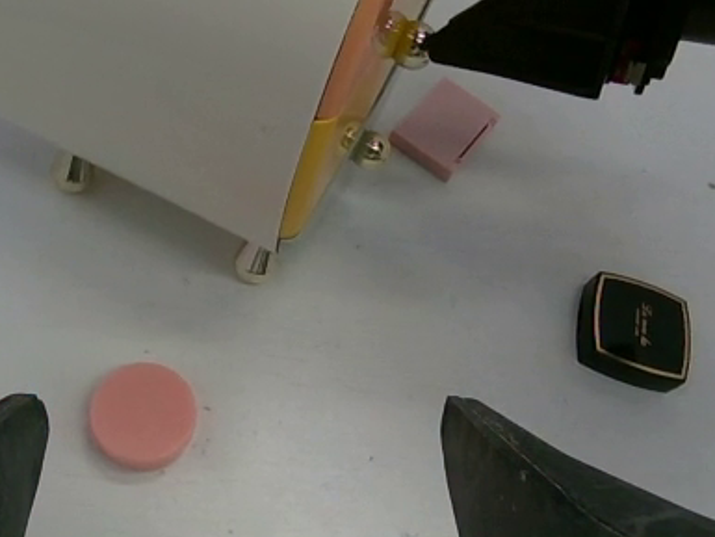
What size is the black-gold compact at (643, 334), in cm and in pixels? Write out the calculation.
Physical size ≈ 7.1 cm
Opposite edges: (578, 321), (689, 343)
Apparent size = sqrt((689 - 578)^2 + (343 - 321)^2) = 113 px
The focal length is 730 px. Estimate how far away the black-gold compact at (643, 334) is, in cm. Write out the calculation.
Distance = focal length * physical size / apparent size = 730 * 7.1 / 113 = 45.9 cm
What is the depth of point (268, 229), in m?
0.329
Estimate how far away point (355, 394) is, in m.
0.420
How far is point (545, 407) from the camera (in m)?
0.438
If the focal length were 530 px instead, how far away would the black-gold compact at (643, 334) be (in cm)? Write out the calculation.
Distance = focal length * physical size / apparent size = 530 * 7.1 / 113 = 33.3 cm
